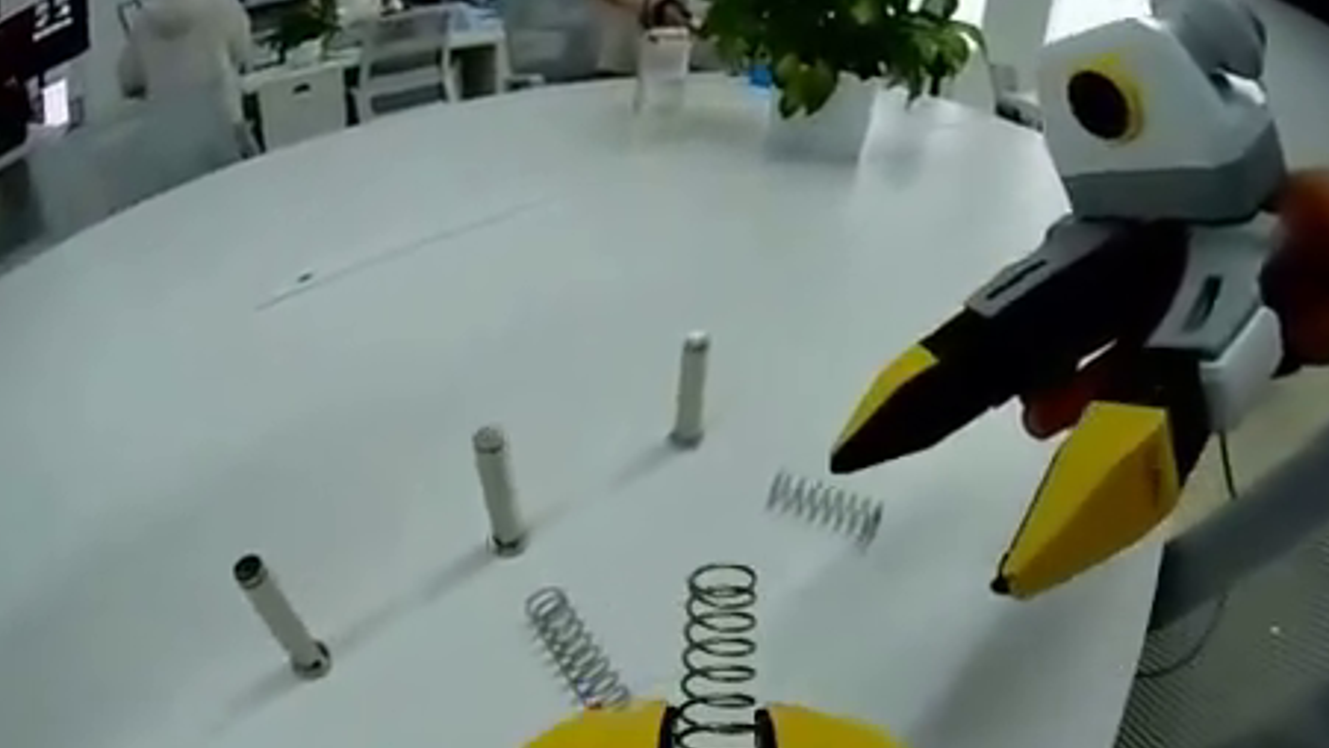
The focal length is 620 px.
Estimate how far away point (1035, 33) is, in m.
4.144
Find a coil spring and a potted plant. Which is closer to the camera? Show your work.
Coil spring: pixel (811, 499), depth: about 28.5 cm
Potted plant: pixel (844, 25), depth: about 63.6 cm
Compare the depths: 28.5 < 63.6
Closer: coil spring
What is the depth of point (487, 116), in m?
0.885
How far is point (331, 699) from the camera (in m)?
0.176
